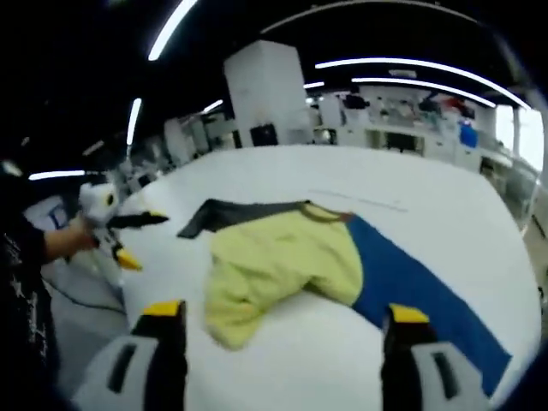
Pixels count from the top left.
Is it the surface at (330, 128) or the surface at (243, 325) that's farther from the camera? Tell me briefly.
It's the surface at (330, 128).
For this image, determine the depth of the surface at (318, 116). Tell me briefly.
Roughly 234.3 cm.
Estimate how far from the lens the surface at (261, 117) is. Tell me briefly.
Approximately 261.5 cm.
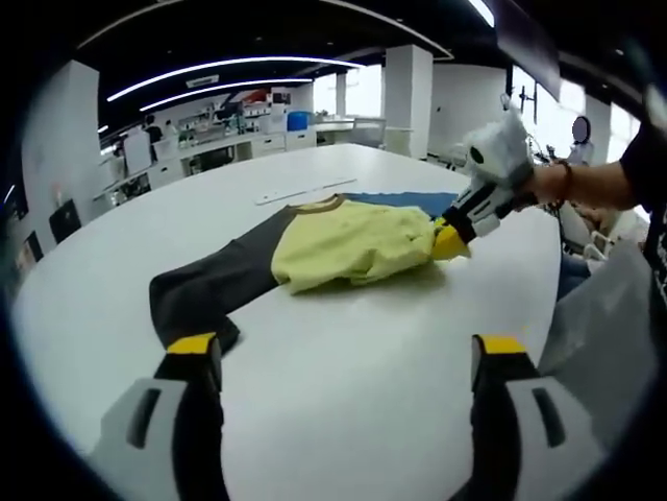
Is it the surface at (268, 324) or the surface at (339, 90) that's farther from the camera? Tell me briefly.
It's the surface at (339, 90).
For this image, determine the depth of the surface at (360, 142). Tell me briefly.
Roughly 264.4 cm.
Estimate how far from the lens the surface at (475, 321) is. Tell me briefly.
Approximately 21.4 cm.
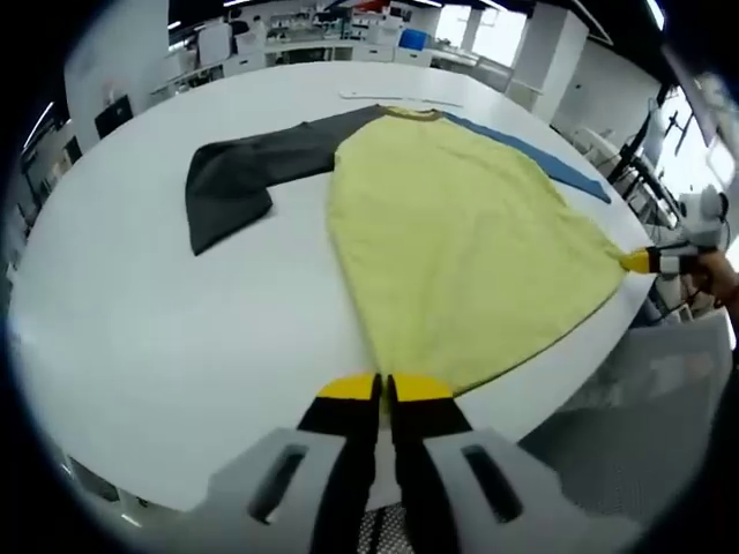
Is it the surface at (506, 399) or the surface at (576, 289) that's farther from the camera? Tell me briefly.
It's the surface at (576, 289).
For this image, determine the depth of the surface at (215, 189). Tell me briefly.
Roughly 20.4 cm.
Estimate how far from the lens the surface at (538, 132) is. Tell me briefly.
Approximately 51.1 cm.
